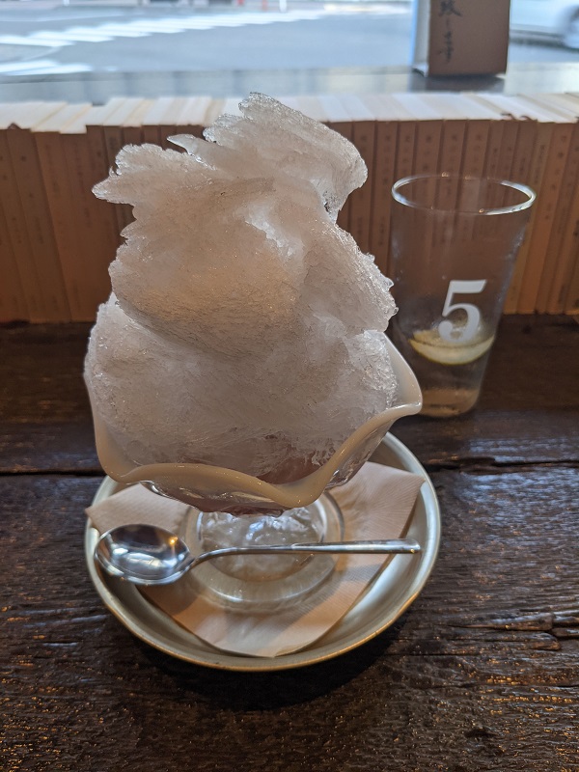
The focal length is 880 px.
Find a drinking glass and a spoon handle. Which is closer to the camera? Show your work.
Drinking glass: pixel (453, 278), depth ≈ 50.6 cm
Spoon handle: pixel (322, 546), depth ≈ 40.1 cm
Depths: 40.1 < 50.6
Answer: spoon handle
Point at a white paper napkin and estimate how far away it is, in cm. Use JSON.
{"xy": [313, 613], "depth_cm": 38.8}
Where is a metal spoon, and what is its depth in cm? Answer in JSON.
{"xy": [176, 557], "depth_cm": 40.4}
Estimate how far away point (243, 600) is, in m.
0.40
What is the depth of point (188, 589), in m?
0.40
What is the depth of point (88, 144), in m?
0.56
